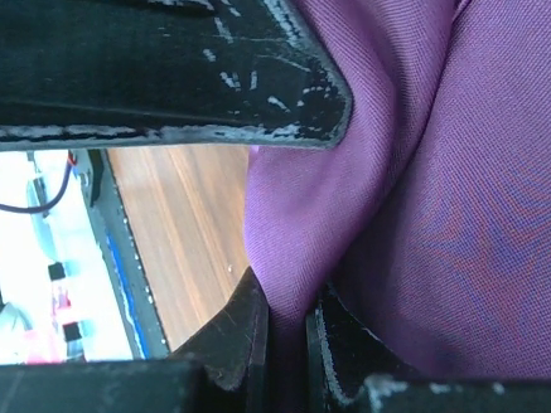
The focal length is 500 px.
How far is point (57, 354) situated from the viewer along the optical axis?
85.4cm

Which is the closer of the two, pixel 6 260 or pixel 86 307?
pixel 86 307

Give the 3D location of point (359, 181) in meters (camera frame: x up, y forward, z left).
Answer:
(0.005, 0.104, -0.018)

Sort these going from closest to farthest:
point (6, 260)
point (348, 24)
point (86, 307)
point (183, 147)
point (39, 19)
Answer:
point (39, 19) → point (348, 24) → point (183, 147) → point (86, 307) → point (6, 260)

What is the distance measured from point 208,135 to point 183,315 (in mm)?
222

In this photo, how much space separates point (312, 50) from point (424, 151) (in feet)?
0.104

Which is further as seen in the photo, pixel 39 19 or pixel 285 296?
pixel 285 296

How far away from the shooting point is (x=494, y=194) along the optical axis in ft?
0.299

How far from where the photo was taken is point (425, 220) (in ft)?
0.350

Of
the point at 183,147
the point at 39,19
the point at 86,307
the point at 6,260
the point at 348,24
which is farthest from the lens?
the point at 6,260

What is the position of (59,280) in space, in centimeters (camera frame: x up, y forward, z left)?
(-12.2, 82.5, 35.4)

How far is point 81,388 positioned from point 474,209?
3.24 inches

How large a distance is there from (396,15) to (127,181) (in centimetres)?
29.1

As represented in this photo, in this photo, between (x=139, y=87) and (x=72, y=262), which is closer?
(x=139, y=87)

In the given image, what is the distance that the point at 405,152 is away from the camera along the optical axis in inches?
4.09

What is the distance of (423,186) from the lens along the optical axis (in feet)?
0.345

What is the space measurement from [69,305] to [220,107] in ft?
2.849

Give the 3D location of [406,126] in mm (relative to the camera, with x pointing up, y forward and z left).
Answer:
(16, 101, -27)

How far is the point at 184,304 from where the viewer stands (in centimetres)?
28.7

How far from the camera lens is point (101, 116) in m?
0.082

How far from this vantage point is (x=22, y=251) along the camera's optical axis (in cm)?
223.4

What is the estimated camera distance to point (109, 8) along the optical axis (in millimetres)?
78

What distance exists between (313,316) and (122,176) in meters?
0.292
